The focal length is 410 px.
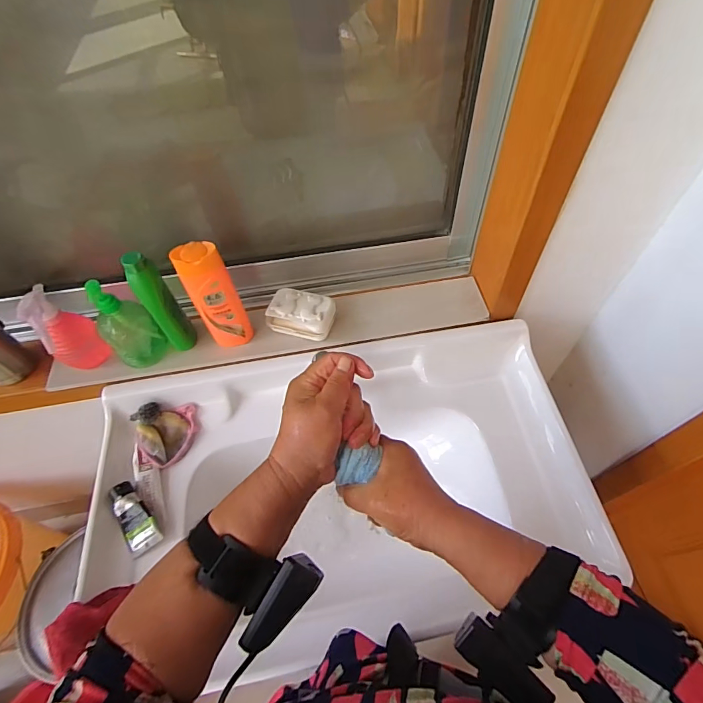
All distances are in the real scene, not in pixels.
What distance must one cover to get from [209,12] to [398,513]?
4.313 feet

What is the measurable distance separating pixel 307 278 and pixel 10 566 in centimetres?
90.2

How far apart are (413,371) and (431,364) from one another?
3.8cm

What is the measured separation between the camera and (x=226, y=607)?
0.326 meters

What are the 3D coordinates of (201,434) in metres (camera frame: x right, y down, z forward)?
(-0.269, 0.150, 0.785)

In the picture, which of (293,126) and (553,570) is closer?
(553,570)

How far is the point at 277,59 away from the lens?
125.6 cm

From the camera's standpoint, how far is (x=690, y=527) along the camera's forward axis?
890mm

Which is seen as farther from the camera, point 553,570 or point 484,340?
point 484,340

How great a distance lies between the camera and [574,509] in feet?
2.153

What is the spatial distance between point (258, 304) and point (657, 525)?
106.3 centimetres

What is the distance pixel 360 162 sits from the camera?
117.5 cm

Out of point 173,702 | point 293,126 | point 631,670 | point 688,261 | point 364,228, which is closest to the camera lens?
point 631,670

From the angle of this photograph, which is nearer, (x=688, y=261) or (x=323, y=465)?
(x=323, y=465)

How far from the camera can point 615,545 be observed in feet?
1.993

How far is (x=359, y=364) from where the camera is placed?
0.390m

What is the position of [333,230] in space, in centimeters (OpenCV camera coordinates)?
(-3.3, -25.3, 84.9)

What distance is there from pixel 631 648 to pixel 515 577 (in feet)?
0.250

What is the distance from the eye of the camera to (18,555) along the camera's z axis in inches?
39.18

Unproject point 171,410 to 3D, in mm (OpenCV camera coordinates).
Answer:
(-319, 103, 777)

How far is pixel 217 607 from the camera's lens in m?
0.318

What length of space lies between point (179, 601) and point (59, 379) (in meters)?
0.620

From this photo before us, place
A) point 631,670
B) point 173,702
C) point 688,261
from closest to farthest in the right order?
point 631,670 < point 173,702 < point 688,261
